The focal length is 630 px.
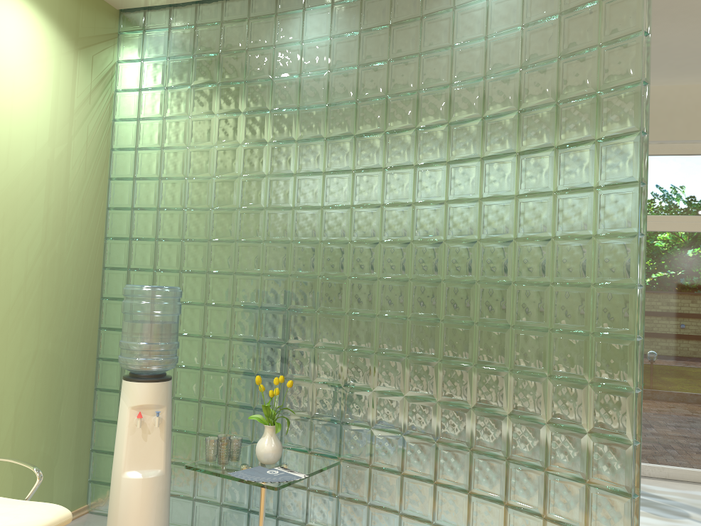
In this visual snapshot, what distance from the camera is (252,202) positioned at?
12.6ft

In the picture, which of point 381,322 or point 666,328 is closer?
point 381,322

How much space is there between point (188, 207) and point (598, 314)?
8.41 ft

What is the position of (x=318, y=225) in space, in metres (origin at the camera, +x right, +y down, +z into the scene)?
(-0.18, -0.21, 3.62)

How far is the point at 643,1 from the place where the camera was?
8.11ft

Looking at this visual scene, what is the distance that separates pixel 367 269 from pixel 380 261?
0.09 m

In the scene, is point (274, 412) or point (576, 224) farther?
point (274, 412)

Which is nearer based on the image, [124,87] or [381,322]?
[381,322]

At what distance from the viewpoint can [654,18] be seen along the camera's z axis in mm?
4338

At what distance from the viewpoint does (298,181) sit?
3710mm

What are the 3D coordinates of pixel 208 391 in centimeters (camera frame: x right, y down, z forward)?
(-87, 79, 388)

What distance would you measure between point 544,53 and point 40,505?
3.04 meters

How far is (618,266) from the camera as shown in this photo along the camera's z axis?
8.20ft

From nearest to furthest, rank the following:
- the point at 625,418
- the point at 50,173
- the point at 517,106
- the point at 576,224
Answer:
the point at 625,418, the point at 576,224, the point at 517,106, the point at 50,173

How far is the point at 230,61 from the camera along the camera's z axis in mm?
3967

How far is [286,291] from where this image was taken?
3700mm

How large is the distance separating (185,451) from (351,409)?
3.91 ft

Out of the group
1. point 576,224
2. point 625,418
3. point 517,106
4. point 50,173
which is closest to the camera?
point 625,418

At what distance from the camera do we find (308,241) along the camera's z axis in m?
3.65

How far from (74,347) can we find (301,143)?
1919 mm

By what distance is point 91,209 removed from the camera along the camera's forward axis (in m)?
4.06

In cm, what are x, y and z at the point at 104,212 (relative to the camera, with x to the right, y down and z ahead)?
(-164, -33, 420)

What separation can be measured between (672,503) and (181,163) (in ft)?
14.6
